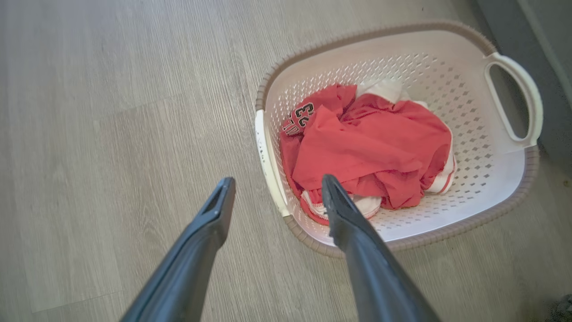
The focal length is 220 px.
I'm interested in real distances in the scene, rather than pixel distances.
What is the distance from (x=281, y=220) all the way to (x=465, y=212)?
251 mm

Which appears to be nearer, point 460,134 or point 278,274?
point 460,134

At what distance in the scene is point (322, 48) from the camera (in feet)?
0.820

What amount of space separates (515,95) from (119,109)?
0.739 meters

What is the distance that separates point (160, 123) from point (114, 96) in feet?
0.389

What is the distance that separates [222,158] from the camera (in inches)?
15.29

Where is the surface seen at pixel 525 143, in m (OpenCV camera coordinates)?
(0.273, -0.011, 0.232)

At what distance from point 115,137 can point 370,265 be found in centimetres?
48.9

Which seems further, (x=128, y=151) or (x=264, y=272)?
(x=128, y=151)

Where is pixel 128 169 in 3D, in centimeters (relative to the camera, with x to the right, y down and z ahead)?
(-28.2, 3.0, 38.9)

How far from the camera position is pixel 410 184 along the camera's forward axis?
0.302 meters

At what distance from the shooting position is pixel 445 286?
1.154ft

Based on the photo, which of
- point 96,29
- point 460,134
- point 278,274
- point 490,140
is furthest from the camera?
point 96,29

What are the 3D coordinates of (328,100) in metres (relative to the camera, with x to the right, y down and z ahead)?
(0.065, -0.078, 0.326)

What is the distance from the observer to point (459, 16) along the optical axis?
1.416 ft

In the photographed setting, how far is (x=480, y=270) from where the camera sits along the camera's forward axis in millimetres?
354

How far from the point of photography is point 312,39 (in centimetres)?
42.9

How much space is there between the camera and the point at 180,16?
0.447 metres

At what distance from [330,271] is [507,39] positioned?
48.1 cm

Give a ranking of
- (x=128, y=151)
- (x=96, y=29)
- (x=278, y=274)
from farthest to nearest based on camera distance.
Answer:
(x=96, y=29)
(x=128, y=151)
(x=278, y=274)

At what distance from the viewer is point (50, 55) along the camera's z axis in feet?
1.458

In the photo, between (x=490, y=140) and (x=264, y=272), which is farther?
(x=264, y=272)

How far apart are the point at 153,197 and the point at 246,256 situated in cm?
19.2
